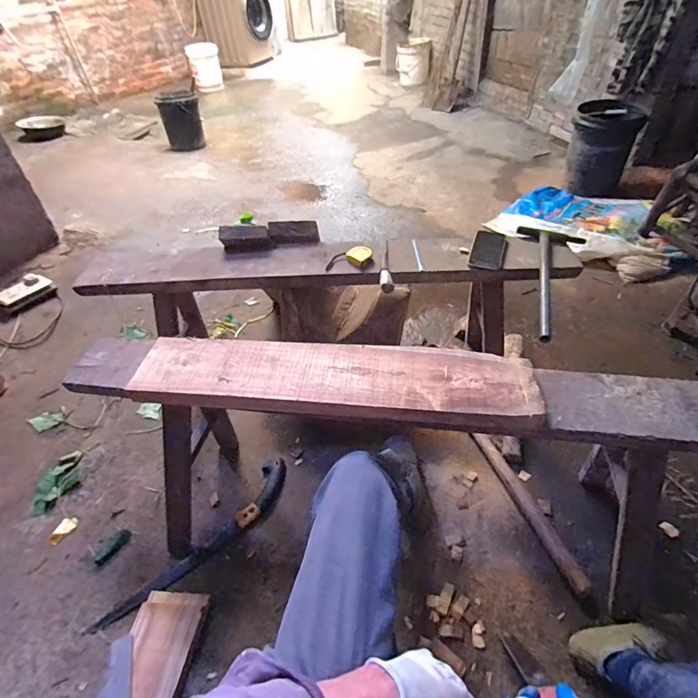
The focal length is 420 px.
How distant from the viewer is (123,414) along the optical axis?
4.381 feet

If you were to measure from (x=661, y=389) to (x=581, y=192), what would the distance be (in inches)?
73.77

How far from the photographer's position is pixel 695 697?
499 millimetres

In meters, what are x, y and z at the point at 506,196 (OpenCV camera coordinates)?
(0.850, -0.828, 2.273)

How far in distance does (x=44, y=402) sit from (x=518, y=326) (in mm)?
1635

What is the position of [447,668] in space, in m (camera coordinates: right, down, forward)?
(0.118, 0.380, 0.503)

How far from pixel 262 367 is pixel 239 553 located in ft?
1.741

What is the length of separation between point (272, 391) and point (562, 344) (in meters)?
1.115

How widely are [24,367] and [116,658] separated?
1059 millimetres

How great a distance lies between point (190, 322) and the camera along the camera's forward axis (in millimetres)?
1271

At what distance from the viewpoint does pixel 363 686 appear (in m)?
0.439

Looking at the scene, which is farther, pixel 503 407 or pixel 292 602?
pixel 503 407

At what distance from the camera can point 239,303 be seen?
1744 millimetres

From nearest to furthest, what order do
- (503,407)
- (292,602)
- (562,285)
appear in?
(292,602) → (503,407) → (562,285)

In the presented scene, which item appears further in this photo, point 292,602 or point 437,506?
point 437,506

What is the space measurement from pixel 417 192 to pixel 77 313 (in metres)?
1.815

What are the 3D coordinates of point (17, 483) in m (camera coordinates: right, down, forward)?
(-0.908, 0.368, 1.177)

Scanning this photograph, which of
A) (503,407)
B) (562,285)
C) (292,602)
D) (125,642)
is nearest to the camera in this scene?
(292,602)

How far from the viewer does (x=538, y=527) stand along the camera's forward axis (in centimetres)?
100.6

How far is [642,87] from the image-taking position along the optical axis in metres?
2.147

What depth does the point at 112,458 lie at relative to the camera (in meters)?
1.222

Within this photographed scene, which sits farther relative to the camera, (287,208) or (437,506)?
(287,208)

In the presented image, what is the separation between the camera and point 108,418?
1.323m
